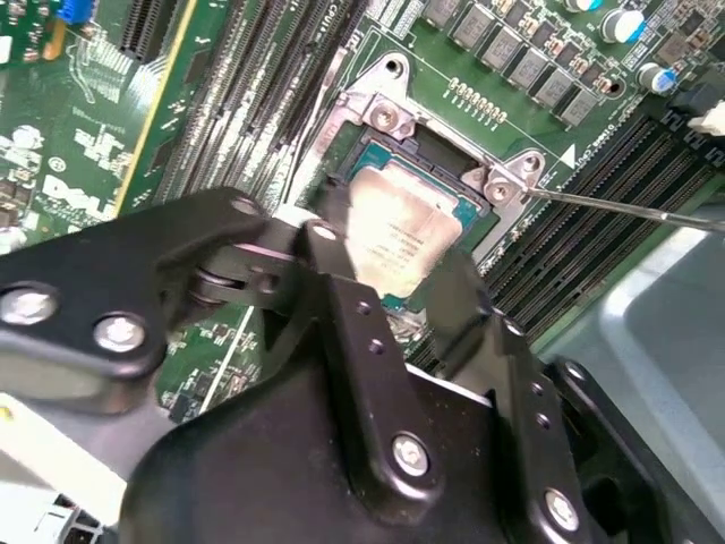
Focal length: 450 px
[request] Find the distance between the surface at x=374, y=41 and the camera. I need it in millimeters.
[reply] ~134 mm
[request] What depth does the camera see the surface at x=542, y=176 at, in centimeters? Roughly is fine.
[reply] ~16 cm
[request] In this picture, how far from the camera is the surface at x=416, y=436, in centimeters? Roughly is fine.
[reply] ~7 cm
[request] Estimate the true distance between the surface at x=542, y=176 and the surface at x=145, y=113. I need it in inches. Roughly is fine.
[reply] ~5 in
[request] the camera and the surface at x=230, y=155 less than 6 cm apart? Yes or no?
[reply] No
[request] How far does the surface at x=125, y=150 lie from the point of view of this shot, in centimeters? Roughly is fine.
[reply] ~15 cm
